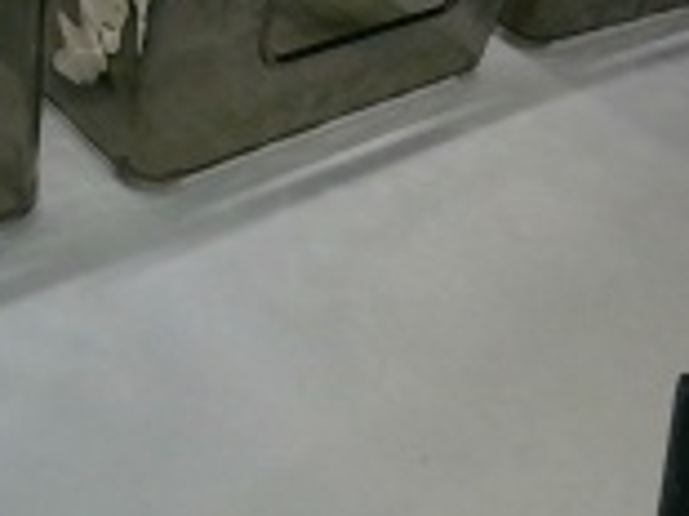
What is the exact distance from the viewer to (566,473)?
22.7 centimetres

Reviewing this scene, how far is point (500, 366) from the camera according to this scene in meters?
0.248

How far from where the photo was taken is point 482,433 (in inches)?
9.04

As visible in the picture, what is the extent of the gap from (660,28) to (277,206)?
217 millimetres

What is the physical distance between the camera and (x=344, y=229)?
273mm

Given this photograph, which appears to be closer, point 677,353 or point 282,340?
point 282,340

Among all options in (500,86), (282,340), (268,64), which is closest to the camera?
(282,340)

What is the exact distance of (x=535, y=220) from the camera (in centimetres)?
29.9

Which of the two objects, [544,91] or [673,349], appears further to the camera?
[544,91]

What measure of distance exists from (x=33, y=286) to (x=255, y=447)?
68 mm

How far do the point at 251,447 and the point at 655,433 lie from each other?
0.104 m

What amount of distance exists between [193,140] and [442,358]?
8.7 cm

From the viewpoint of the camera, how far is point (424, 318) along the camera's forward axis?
25.5 cm

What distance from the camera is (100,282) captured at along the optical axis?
0.234m

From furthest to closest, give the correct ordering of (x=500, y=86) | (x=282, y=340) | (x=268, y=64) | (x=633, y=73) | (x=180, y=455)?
(x=633, y=73) > (x=500, y=86) > (x=268, y=64) > (x=282, y=340) > (x=180, y=455)

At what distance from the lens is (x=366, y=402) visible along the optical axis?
0.747 feet

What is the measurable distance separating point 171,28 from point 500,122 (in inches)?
5.53

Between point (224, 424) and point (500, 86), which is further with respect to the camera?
point (500, 86)

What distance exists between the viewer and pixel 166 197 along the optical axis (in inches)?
10.35

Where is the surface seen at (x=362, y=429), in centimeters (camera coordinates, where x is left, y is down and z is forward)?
(-0.4, 4.0, 22.1)

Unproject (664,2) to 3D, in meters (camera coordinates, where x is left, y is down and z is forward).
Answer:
(-0.127, -0.101, 0.416)

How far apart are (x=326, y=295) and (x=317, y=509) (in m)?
0.066

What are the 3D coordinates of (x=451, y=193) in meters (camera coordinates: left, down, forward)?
(-0.031, -0.019, 0.297)
